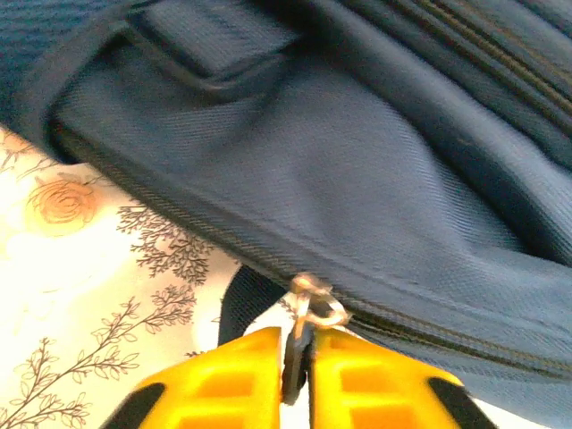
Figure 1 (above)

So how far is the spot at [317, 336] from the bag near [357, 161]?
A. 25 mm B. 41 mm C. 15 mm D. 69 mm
B
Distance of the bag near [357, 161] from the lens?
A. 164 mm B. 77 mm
B
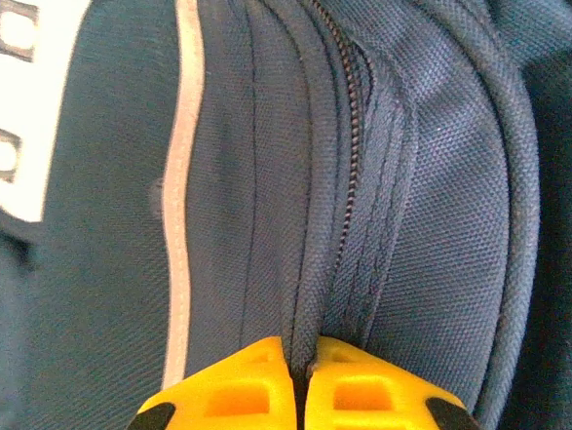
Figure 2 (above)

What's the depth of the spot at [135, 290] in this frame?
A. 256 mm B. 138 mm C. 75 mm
B
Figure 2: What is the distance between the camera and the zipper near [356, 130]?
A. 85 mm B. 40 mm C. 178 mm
A
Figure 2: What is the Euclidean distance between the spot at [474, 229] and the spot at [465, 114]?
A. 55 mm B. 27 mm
B
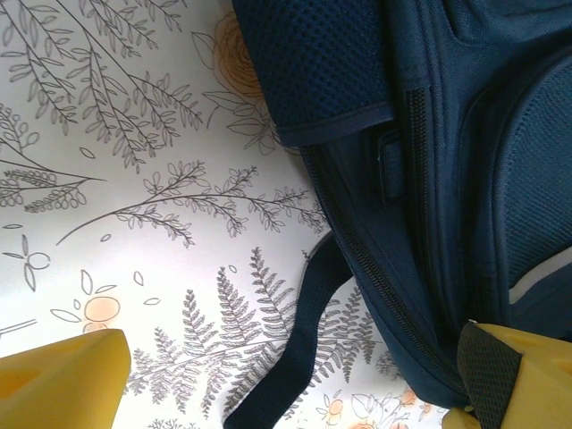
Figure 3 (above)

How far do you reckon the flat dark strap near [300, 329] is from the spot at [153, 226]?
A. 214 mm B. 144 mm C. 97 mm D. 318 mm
C
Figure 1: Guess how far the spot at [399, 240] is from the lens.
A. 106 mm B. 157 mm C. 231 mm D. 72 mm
D
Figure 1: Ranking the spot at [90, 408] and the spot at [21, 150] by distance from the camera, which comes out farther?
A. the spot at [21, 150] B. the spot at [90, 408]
A
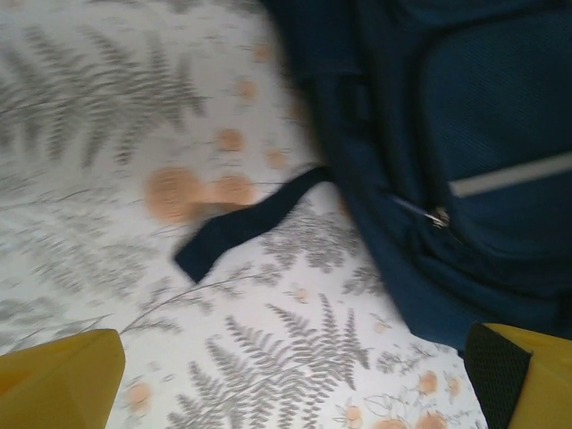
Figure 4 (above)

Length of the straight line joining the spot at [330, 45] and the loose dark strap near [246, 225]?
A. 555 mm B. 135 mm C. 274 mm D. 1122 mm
B
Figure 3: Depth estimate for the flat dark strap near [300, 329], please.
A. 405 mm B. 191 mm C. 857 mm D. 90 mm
B
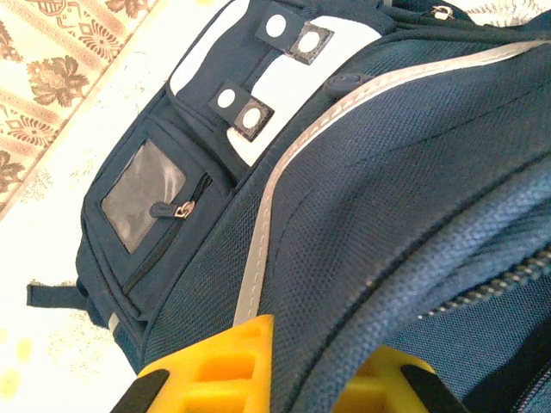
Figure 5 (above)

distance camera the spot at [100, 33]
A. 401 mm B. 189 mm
A
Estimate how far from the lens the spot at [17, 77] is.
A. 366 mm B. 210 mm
A
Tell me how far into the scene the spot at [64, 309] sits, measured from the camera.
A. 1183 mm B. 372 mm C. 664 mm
B
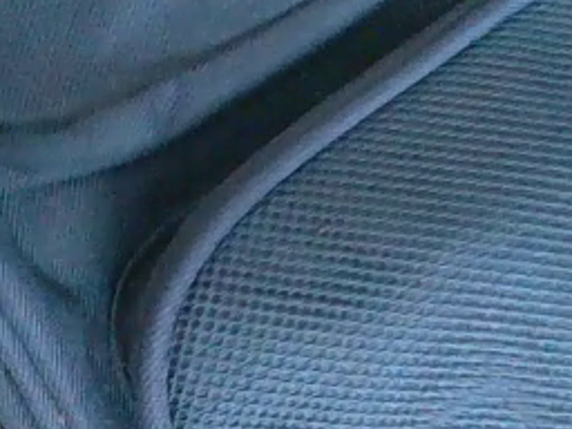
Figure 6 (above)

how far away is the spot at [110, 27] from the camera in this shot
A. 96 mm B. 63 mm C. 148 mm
C
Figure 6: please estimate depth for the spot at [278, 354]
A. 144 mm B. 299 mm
A
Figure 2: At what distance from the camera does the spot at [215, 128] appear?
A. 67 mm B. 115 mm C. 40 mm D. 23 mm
B
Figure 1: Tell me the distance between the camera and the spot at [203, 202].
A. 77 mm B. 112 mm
A
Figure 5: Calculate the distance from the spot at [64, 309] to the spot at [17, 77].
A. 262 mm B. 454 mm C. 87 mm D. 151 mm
A
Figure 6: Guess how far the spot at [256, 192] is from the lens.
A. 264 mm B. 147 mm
B
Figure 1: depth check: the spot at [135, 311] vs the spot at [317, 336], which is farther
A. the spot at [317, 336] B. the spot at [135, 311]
B
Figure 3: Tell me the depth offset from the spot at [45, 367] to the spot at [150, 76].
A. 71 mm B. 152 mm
A
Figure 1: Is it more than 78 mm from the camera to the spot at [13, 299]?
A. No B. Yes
B
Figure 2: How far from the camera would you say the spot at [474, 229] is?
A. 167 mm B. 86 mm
B
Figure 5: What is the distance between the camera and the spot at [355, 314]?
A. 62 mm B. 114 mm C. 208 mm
A
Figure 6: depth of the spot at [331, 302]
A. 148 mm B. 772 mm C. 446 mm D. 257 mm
A
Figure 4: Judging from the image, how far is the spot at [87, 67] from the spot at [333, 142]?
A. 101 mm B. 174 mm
B
